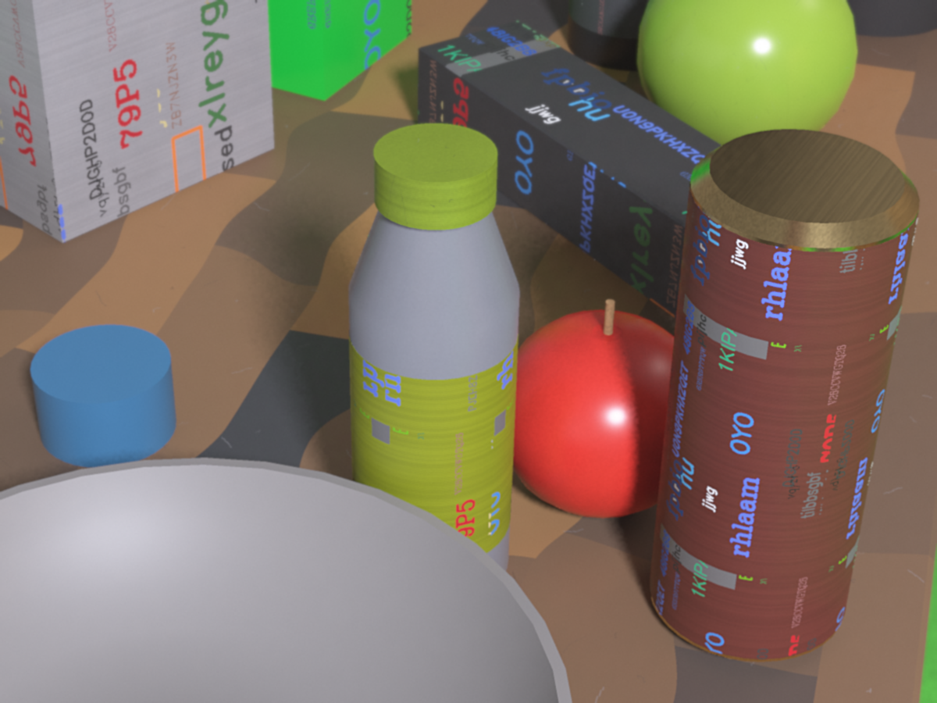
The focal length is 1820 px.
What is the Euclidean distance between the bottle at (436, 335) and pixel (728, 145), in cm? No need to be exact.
8
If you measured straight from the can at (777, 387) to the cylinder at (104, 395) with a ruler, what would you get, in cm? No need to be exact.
21
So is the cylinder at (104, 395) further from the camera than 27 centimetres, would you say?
yes
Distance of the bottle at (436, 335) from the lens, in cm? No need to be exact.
44
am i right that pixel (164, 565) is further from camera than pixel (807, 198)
yes
